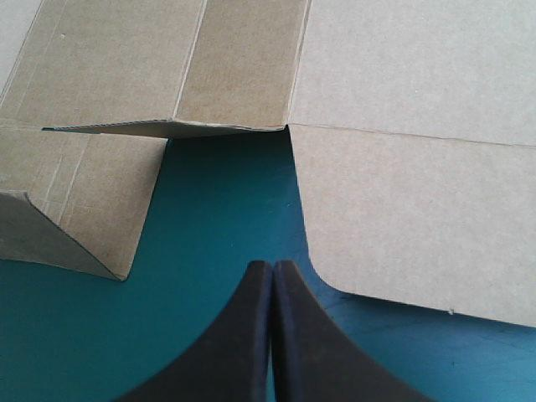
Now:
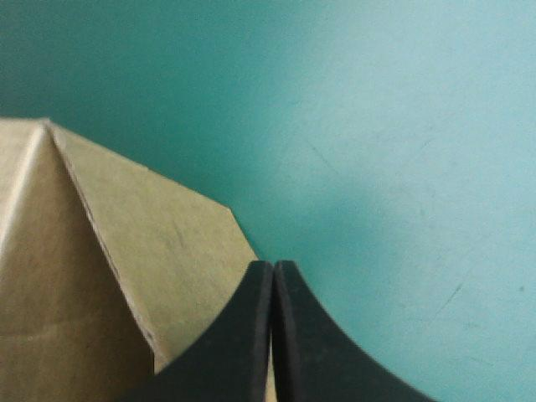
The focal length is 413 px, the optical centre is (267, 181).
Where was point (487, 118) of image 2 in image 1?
out of view
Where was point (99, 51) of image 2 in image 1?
out of view
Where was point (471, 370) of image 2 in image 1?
[489, 79]
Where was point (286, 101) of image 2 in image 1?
out of view
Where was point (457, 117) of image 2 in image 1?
out of view
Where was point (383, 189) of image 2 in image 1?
out of view
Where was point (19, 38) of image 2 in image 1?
out of view
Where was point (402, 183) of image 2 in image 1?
out of view
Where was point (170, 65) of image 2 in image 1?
out of view
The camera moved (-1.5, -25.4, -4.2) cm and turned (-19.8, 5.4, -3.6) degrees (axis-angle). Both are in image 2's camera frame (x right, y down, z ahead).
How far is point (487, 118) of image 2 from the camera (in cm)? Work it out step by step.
Same point in image 1: out of view, so can't triangulate
Depth ~ 26.4 cm
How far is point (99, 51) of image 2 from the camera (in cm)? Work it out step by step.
Same point in image 1: out of view, so can't triangulate
Depth ~ 31.5 cm
